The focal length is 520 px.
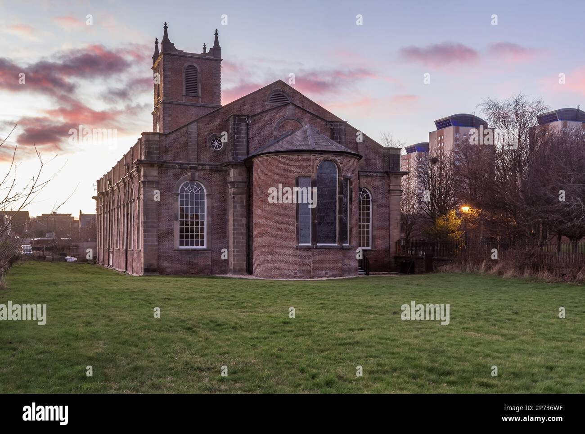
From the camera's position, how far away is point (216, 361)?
9.30 m

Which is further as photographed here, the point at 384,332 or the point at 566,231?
the point at 566,231

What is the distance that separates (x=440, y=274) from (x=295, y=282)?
27.3ft

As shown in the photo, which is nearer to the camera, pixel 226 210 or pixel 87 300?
pixel 87 300

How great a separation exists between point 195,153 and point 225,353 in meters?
20.8

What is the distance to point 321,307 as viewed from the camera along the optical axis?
49.6ft

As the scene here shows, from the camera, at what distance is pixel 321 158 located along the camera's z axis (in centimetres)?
2581

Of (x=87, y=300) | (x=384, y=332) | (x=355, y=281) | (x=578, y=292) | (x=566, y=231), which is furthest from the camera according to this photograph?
(x=566, y=231)

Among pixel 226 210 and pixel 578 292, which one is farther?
pixel 226 210

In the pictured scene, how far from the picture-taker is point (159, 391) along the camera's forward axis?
764cm

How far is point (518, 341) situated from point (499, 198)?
29.3 meters

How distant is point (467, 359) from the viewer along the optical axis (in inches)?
360

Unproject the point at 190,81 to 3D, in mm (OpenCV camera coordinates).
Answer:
(-8230, -10907, 42000)

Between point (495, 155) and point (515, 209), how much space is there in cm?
603

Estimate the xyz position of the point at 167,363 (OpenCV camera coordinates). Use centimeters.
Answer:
(-218, 257, 913)

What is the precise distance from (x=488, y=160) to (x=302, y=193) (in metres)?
20.8

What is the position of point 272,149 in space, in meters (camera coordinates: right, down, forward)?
(-1.01, -3.42, 26.38)

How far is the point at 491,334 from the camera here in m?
11.5

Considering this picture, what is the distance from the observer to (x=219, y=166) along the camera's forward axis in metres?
29.5

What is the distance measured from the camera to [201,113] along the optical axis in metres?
41.8

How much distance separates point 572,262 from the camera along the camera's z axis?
21.8m

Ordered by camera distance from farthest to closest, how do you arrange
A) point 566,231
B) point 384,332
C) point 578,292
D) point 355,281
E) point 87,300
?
1. point 566,231
2. point 355,281
3. point 578,292
4. point 87,300
5. point 384,332
